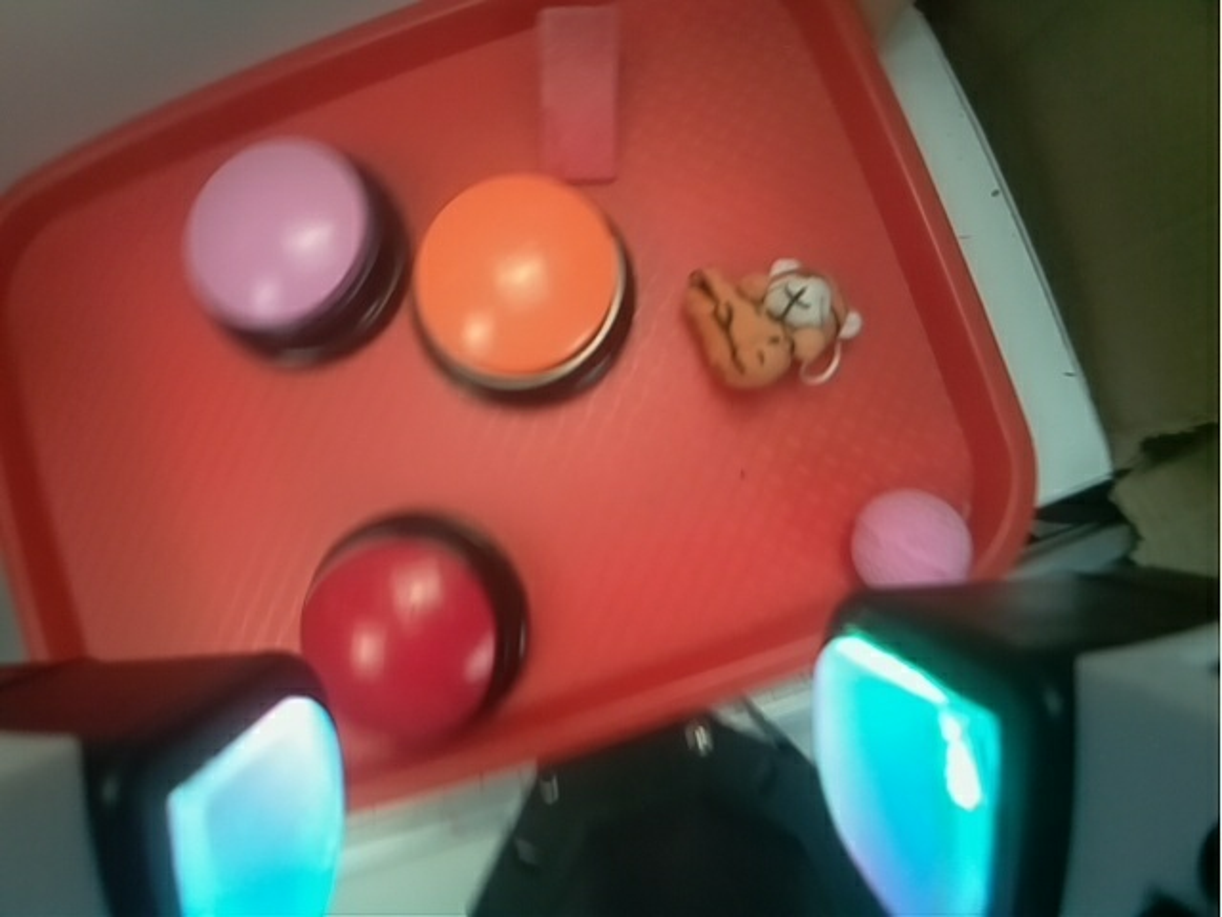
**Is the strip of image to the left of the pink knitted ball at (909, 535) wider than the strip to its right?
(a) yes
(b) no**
(a) yes

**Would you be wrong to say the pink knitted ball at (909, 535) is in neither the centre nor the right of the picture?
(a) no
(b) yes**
(b) yes

